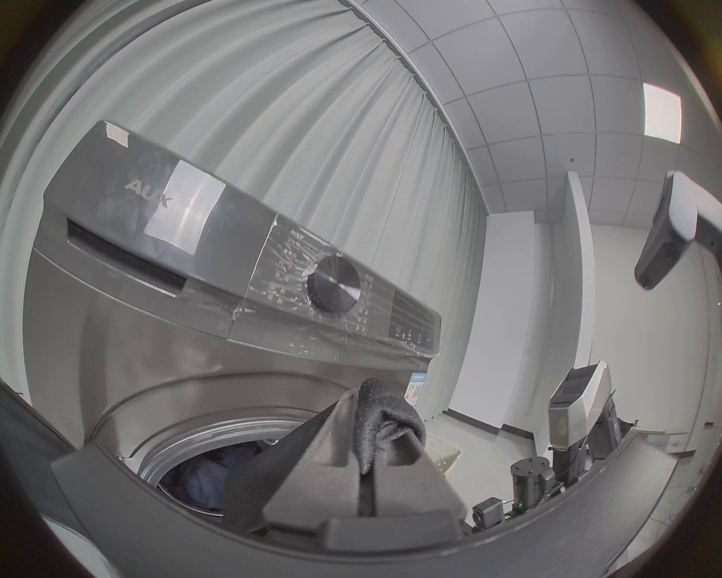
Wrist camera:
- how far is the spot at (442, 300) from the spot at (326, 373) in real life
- About 149.2 cm apart.
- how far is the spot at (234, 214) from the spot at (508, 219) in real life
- About 336.6 cm apart.
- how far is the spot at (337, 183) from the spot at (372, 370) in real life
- About 79.0 cm apart.
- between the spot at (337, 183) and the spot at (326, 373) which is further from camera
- The spot at (337, 183) is further.
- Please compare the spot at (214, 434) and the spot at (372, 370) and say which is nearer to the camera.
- The spot at (214, 434) is nearer.
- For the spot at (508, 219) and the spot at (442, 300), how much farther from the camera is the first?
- The spot at (508, 219) is farther by 86.3 cm.
